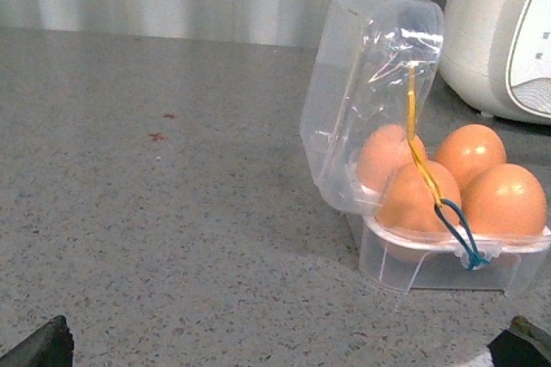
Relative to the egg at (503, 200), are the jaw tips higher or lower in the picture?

lower

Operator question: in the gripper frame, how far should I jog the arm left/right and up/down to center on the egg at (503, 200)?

right by 0.121 m / down by 0.044 m

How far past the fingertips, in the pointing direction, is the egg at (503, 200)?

0.145 m

